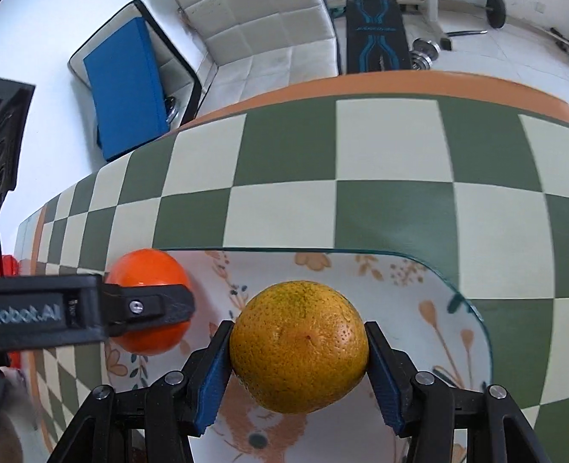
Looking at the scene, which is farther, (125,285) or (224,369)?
(125,285)

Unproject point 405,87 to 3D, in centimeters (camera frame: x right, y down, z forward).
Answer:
(9.4, -11.9, 17.3)

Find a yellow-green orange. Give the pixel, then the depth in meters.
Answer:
(298, 346), 0.084 meters

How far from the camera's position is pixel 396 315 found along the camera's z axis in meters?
0.12

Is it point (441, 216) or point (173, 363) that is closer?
point (441, 216)

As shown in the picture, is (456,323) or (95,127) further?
(95,127)

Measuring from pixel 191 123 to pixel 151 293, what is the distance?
21.2 cm

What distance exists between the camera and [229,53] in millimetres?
700

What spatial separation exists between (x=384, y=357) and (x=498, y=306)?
99mm

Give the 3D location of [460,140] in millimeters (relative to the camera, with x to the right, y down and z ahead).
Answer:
(122, -68, 147)

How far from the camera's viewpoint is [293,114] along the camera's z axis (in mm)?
197

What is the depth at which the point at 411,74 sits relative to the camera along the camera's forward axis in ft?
0.57

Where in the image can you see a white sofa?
[257, 25]

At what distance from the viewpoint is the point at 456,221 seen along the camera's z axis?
5.38 inches

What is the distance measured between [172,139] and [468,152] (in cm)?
26.3

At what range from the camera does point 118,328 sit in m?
0.08

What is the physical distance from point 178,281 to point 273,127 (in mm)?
138

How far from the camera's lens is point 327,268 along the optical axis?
13.4 cm

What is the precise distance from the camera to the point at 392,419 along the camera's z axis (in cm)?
5.9
